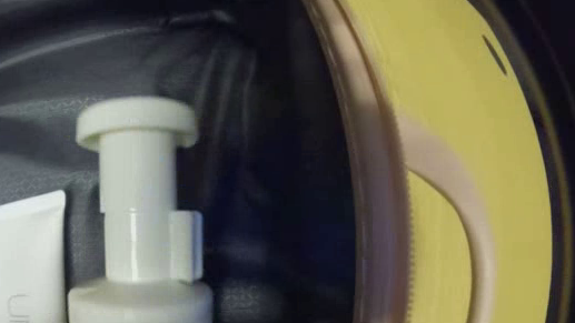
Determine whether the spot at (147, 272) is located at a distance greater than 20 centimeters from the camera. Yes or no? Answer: no
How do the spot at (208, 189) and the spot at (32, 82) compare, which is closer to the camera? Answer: spot at (208, 189)
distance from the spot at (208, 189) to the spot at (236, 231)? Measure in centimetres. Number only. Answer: 2.2
